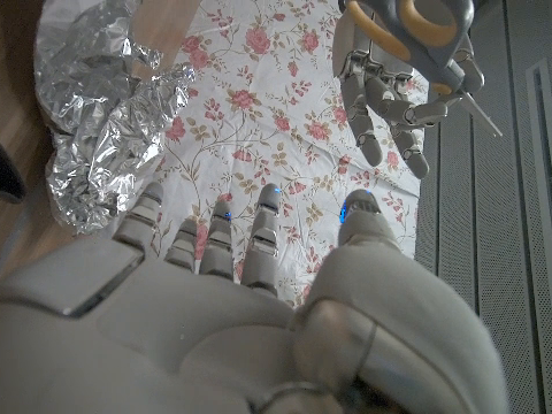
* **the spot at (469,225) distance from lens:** 144 centimeters
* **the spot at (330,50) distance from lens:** 90 centimeters
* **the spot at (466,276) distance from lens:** 137 centimeters
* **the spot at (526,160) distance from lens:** 134 centimeters
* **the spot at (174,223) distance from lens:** 58 centimeters
